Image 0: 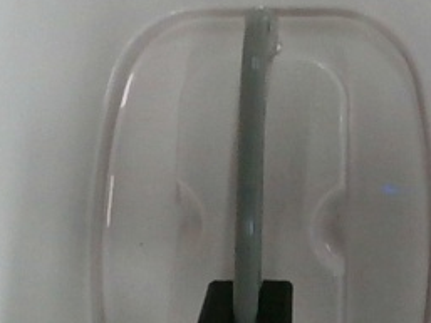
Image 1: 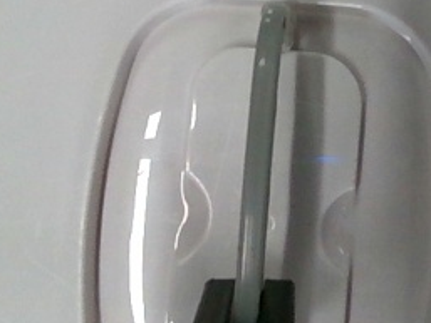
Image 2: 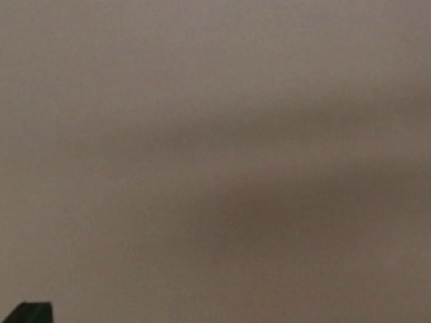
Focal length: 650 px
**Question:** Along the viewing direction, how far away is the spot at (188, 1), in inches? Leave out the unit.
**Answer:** 21.5

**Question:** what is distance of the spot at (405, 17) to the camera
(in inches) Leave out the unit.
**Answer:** 20.7

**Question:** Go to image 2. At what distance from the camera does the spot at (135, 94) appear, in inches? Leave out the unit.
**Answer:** 22.6

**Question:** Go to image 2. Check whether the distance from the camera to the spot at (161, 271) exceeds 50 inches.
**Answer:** nope

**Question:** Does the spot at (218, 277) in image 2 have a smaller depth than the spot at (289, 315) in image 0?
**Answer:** nope

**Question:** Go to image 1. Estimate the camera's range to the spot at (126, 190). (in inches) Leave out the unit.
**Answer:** 7.4

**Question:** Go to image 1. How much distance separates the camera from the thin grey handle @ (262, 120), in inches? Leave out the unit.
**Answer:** 6.6

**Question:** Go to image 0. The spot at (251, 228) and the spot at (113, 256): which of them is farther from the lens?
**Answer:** spot at (113, 256)

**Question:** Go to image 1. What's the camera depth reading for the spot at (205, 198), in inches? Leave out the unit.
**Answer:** 7.2

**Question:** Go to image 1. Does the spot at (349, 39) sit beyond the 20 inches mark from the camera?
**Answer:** nope

